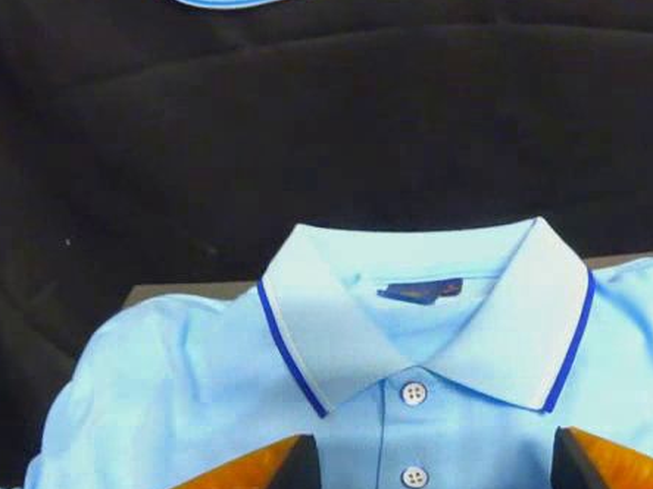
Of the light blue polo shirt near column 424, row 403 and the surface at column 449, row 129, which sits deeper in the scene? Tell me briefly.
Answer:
the surface at column 449, row 129
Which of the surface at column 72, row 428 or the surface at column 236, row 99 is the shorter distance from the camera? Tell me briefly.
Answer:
the surface at column 72, row 428
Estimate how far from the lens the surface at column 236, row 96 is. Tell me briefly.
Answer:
62.4 centimeters, roughly.
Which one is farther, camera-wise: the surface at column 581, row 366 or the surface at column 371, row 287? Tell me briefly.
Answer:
Farther: the surface at column 371, row 287
